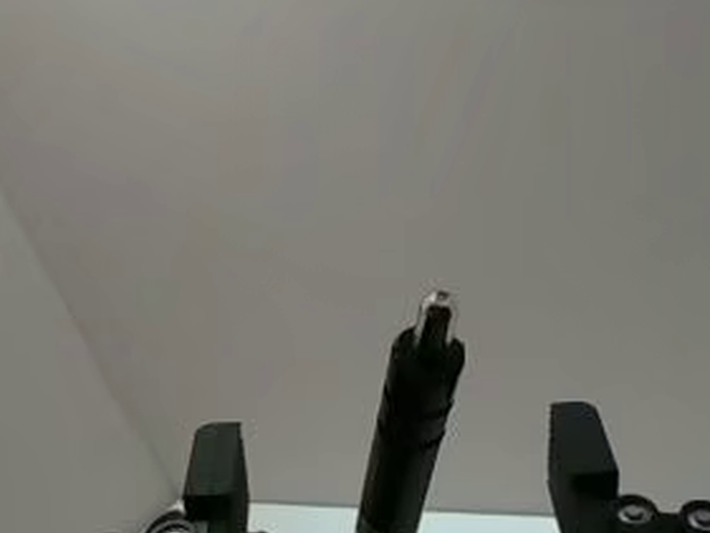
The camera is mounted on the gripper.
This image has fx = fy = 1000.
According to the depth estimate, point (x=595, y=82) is 599 millimetres from the camera.
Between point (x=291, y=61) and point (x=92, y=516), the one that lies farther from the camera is point (x=92, y=516).
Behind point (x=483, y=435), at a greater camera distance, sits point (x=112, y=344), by 183 millimetres.
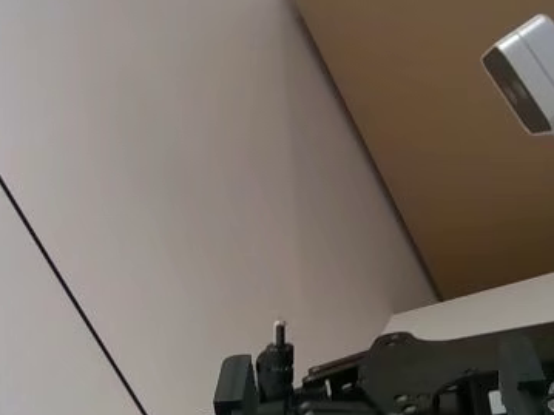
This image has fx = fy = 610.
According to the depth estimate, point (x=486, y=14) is 861 millimetres from the camera.
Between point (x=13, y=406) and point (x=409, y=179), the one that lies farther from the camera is point (x=409, y=179).
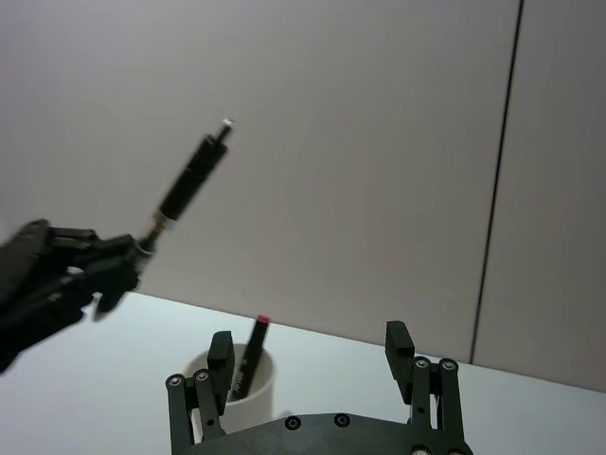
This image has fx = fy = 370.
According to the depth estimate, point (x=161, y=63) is 587 millimetres from the camera.
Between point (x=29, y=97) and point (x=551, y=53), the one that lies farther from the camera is point (x=29, y=97).
